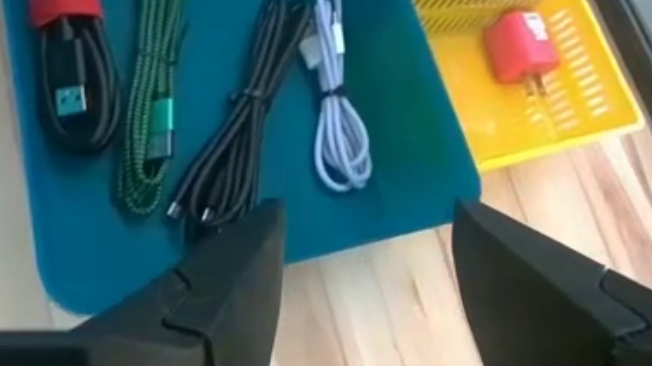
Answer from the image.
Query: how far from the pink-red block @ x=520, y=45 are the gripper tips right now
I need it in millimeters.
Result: Around 307 millimeters, I'd say.
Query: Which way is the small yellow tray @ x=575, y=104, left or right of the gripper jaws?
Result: Right.
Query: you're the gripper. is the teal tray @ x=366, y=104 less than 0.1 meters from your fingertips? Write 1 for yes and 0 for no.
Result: 0
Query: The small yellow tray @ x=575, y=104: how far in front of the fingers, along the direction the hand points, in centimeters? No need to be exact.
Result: That'd be 27 centimeters.
